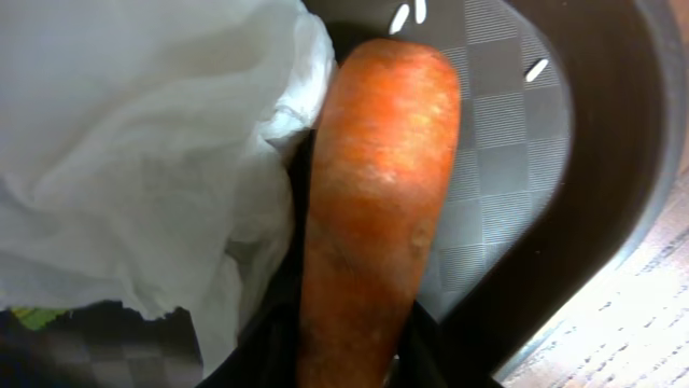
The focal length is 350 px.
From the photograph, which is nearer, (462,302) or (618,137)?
(618,137)

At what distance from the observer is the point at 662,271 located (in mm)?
92

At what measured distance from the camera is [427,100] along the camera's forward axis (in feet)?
0.228

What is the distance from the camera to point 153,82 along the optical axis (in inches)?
3.40

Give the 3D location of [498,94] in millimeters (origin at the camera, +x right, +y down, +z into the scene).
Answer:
(37, -25, 86)

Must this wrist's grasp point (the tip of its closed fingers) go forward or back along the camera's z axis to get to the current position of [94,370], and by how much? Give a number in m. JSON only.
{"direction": "forward", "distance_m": 0.019}

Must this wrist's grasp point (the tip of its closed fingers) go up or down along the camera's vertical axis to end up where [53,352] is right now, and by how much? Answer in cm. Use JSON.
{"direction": "down", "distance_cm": 1.8}

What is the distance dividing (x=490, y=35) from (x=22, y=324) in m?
0.162

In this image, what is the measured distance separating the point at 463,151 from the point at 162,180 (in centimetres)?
7.6

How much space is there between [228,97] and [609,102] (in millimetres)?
87

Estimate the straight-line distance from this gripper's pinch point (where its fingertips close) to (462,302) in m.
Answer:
0.034

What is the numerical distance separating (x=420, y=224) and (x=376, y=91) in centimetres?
2.9

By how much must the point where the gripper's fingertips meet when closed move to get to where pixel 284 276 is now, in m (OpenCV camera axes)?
(-0.016, -0.011, 0.003)

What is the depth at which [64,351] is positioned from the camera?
0.372 ft

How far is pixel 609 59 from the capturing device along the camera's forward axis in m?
0.073

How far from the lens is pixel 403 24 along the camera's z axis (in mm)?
84

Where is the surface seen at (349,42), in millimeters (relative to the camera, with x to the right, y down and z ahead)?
(1, -37, 85)

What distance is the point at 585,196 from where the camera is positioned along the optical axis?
0.273 feet

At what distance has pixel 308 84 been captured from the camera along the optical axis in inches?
2.96

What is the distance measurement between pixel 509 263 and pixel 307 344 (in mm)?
57

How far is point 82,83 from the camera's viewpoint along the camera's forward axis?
0.288 ft

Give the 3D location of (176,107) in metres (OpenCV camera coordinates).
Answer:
(-0.041, -0.021, 0.084)

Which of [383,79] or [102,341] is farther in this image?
[102,341]

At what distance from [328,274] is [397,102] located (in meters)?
0.038
